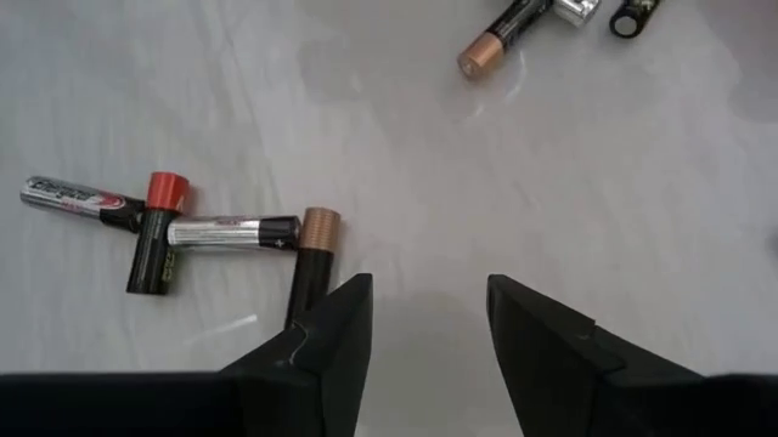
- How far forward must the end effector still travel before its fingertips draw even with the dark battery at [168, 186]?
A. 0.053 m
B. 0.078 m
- A.
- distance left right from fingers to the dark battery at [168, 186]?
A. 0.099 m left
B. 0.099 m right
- A.
